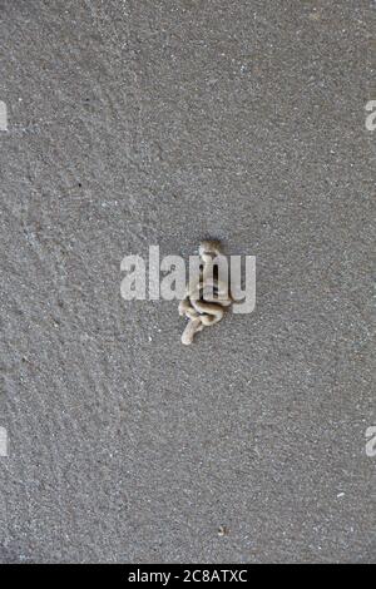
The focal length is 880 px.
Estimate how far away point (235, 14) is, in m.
0.405
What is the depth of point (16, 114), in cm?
41.2
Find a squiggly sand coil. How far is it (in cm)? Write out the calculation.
Pixel: (204, 293)
Opposite edges: (188, 345), (217, 242)
Apparent size = sqrt((217 - 188)^2 + (345 - 242)^2) = 107 px
Actual size: about 5.0 cm
Depth = focal length * actual size / apparent size = 880 * 5.0 / 107 = 41.1 cm
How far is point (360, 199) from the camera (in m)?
0.411
